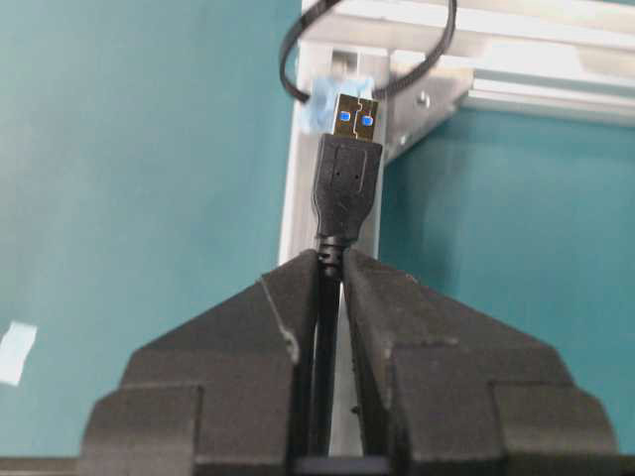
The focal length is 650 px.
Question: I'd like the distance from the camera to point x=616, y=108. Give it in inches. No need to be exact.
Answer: I'd estimate 9 inches.

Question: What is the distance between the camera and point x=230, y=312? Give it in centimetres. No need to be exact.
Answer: It's roughly 10 centimetres from the lens.

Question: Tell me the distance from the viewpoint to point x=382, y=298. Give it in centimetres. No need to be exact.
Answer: That's 11 centimetres.

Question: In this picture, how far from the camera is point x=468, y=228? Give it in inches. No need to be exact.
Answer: Roughly 9 inches.

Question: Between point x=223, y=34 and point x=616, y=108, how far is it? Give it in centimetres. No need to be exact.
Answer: 14 centimetres or so.

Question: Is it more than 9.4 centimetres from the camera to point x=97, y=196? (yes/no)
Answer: Yes

